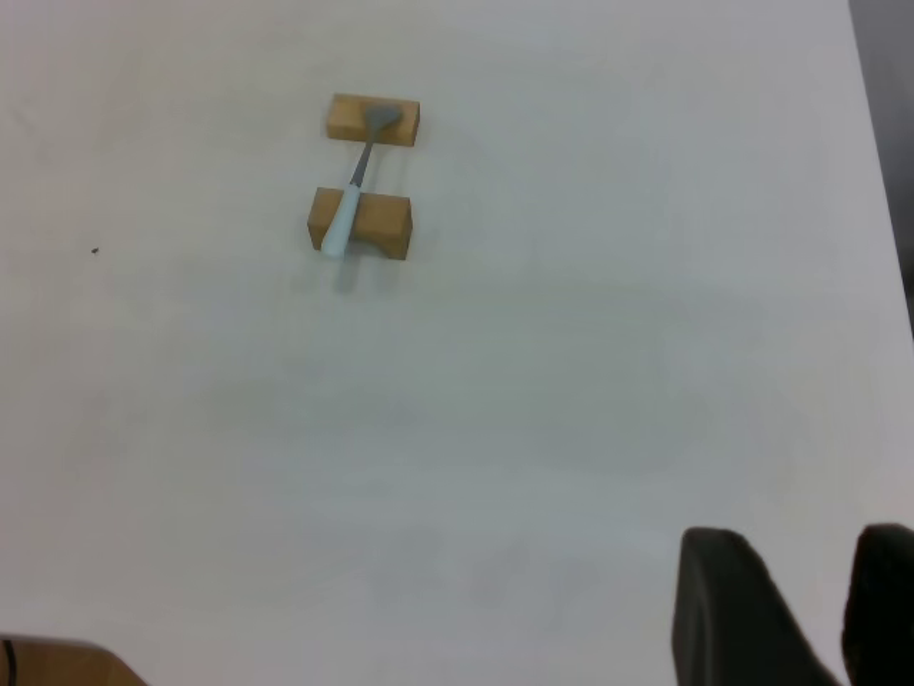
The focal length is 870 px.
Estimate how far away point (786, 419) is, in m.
0.509
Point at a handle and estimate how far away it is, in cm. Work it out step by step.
Location: (334, 242)
Edges: (329, 254), (359, 187)
Apparent span = √((359 − 329)² + (254 − 187)²) = 73 px
Real span ≈ 4.7 cm
Depth = focal length × real span ÷ apparent span = 870 × 4.7 ÷ 73 = 56.0 cm
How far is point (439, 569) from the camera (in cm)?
46.9
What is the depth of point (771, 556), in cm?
47.1
